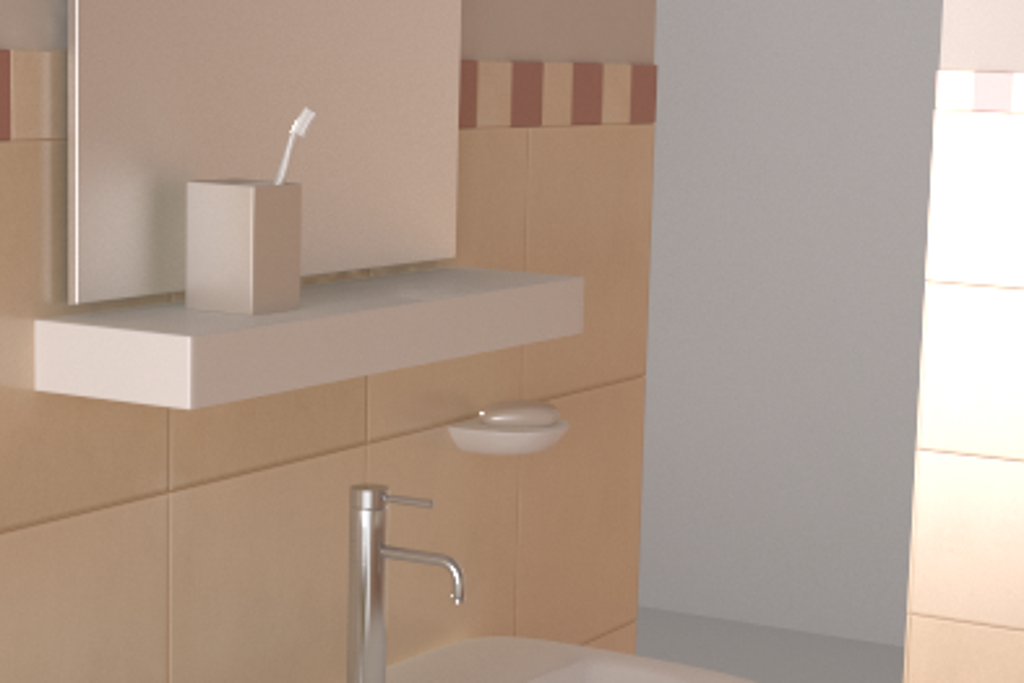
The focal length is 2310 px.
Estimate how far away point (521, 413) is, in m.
2.119
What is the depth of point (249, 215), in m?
1.650
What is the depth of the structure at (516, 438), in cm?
213.3
